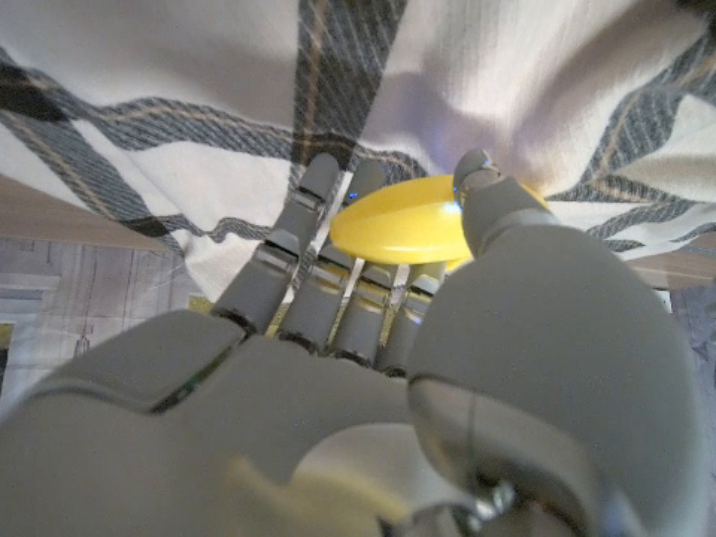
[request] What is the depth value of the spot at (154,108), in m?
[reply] 0.180
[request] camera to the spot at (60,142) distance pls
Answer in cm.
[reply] 22.0
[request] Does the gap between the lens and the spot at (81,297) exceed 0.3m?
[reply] yes
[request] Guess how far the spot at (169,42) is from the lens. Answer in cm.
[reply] 14.3
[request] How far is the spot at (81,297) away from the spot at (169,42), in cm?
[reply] 45.0
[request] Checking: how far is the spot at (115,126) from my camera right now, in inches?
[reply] 7.3
